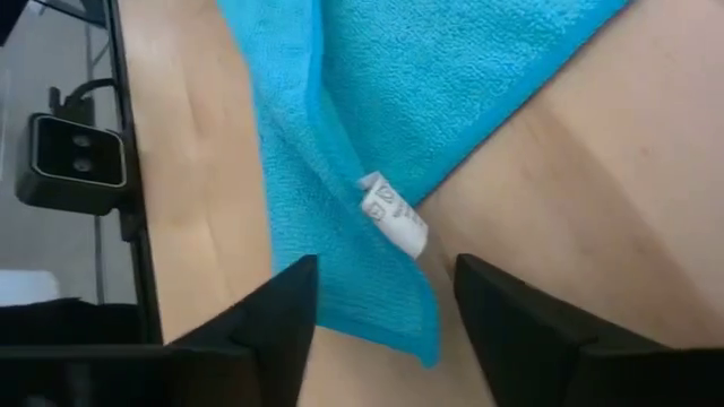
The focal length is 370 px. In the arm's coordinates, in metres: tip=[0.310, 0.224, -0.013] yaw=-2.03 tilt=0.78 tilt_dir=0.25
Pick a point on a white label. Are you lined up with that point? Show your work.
White label: at (395, 215)
Spot straight below the gripper: (408, 268)
Error right in the picture ≈ 0.001 m
Error up in the picture ≈ 0.015 m
Picture right, in the arm's axes = (cos(yaw), sin(yaw)) = (cos(-2.03), sin(-2.03)) = (-0.443, -0.896)
Picture up, in the arm's axes = (-sin(yaw), cos(yaw)) = (0.896, -0.443)
Move = error right * picture right + error up * picture up = 0.001 * (-0.443, -0.896) + 0.015 * (0.896, -0.443) = (0.013, -0.008) m
New position = tip + move = (0.310, 0.224) + (0.013, -0.008) = (0.323, 0.216) m
Length of the move = sqrt(0.013^2 + (-0.008)^2) = 0.015 m
Lined up (within 0.02 m)? 0.015 < 0.02, so yes
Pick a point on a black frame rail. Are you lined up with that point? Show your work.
Black frame rail: at (134, 172)
Spot straight below the gripper: (408, 268)
Error right in the picture ≈ -0.183 m
Error up in the picture ≈ 0.060 m
Picture right, in the arm's axes = (cos(yaw), sin(yaw)) = (cos(-2.03), sin(-2.03)) = (-0.443, -0.896)
Picture up, in the arm's axes = (-sin(yaw), cos(yaw)) = (0.896, -0.443)
Move = error right * picture right + error up * picture up = -0.183 * (-0.443, -0.896) + 0.060 * (0.896, -0.443) = (0.135, 0.137) m
New position = tip + move = (0.310, 0.224) + (0.135, 0.137) = (0.445, 0.361) m
Length of the move = sqrt(0.135^2 + 0.137^2) = 0.192 m
Lined up (within 0.02 m)? 0.192 >= 0.02, so no
